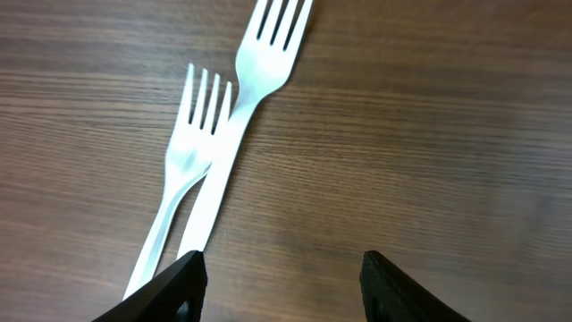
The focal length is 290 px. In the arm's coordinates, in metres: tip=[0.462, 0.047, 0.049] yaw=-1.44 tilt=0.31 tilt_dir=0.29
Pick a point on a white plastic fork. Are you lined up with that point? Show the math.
White plastic fork: at (191, 148)
Where the gripper would land: (291, 207)
Offset right in the image ≈ -0.052 m
Offset up in the image ≈ 0.032 m
Image right, in the arm's axes = (cos(yaw), sin(yaw)) = (cos(-1.44), sin(-1.44)) = (0.130, -0.991)
Image up, in the arm's axes = (-sin(yaw), cos(yaw)) = (0.991, 0.130)
Move = offset right × image right + offset up × image up = -0.052 × (0.130, -0.991) + 0.032 × (0.991, 0.130) = (0.025, 0.056) m
New position = tip + move = (0.462, 0.047) + (0.025, 0.056) = (0.487, 0.103) m
Distance to move = √(0.025² + 0.056²) = 0.061 m
Lined up (within 0.02 m)? 0.061 ≥ 0.02, so no
